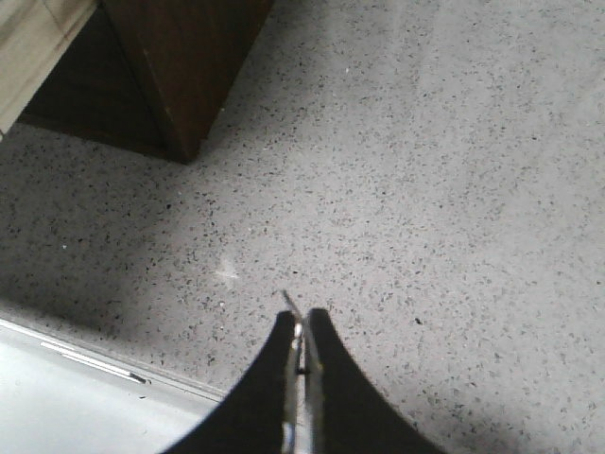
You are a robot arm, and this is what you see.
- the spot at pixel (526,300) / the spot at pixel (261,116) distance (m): 0.201
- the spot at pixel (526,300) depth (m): 0.258
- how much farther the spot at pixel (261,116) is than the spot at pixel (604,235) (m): 0.049
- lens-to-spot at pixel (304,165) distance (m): 0.304
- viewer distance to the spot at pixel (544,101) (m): 0.324
